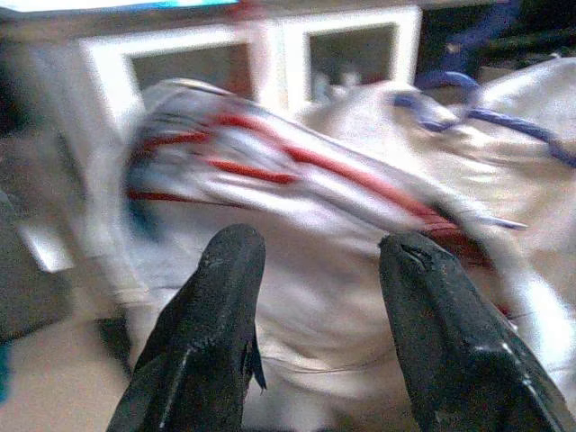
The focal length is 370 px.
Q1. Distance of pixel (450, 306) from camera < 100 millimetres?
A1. Yes

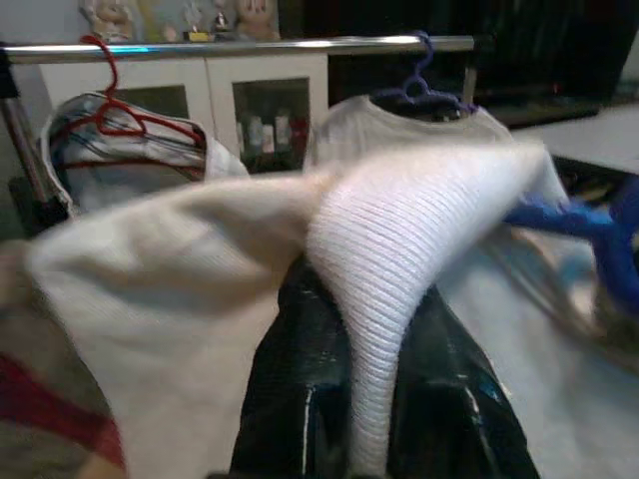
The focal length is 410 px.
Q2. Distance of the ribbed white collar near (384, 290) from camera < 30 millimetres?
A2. No

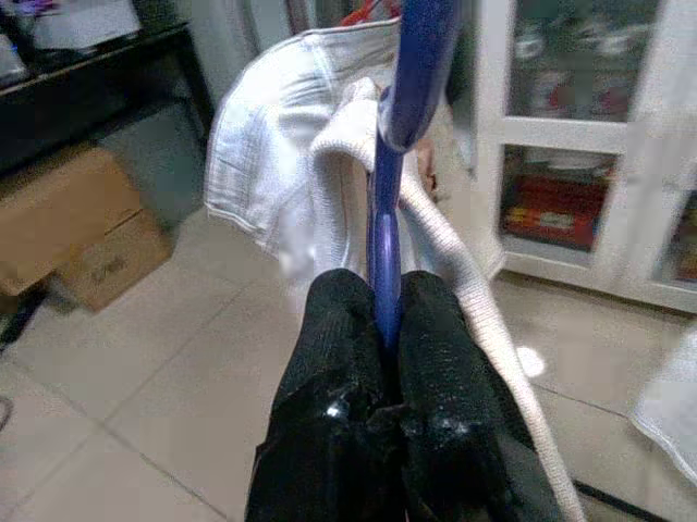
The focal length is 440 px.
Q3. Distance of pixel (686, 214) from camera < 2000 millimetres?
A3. Yes

